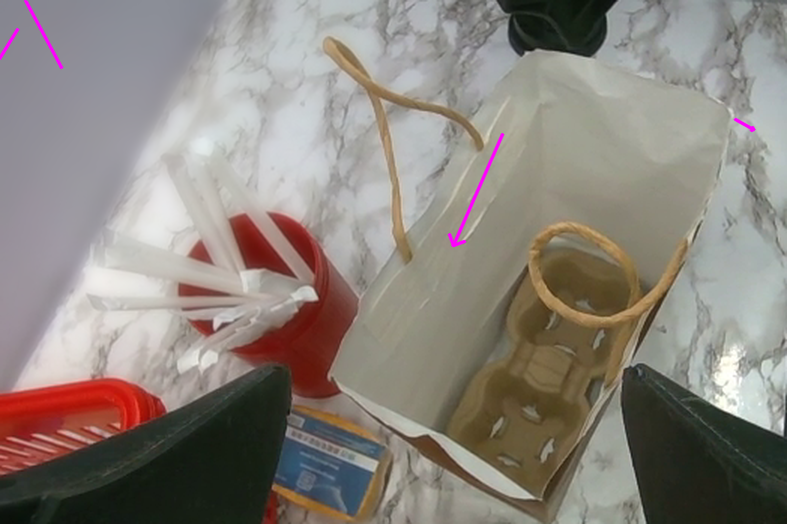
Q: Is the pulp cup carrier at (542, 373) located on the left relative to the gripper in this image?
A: Nope.
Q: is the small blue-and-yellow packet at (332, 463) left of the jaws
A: Yep.
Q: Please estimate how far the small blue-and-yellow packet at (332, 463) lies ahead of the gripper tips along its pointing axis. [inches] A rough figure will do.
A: About 5 inches.
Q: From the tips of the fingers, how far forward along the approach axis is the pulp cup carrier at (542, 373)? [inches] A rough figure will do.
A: About 7 inches.
